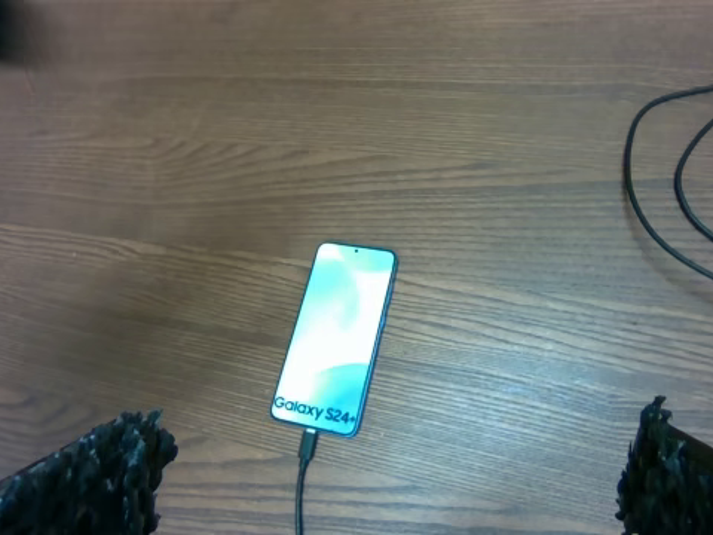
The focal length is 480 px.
500 mm forward along the gripper axis — would that still leave it short of the phone at (342, 311)? Write 1 for yes and 0 for no.
=> 0
How far do I need to slide sideways to line up with the phone at (342, 311)? No need to be exact.
=> 50 mm left or so.
